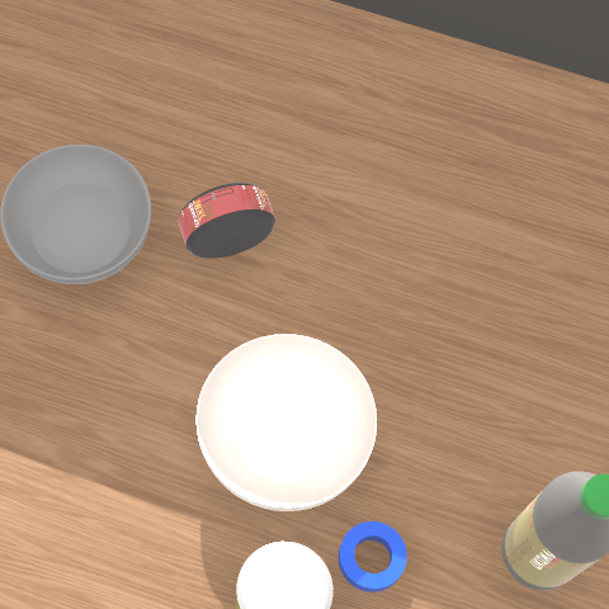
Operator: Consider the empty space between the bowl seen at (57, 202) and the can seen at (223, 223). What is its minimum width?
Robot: about 25 mm
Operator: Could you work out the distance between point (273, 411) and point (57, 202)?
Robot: about 290 mm
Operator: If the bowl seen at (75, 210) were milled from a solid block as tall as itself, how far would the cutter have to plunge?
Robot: about 36 mm
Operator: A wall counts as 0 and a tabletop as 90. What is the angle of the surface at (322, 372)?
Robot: about 37 deg
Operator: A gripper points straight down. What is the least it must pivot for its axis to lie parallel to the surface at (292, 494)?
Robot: about 50 deg
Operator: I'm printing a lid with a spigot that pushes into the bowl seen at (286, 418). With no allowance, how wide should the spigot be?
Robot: about 149 mm
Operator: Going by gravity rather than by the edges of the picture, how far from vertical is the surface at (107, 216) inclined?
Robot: about 90 deg
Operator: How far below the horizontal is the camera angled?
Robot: about 68 deg
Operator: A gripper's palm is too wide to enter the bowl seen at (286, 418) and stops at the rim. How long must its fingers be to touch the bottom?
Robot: about 58 mm
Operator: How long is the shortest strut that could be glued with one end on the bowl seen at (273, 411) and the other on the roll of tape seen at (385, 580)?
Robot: about 33 mm
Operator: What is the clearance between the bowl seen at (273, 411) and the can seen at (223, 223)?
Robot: about 107 mm
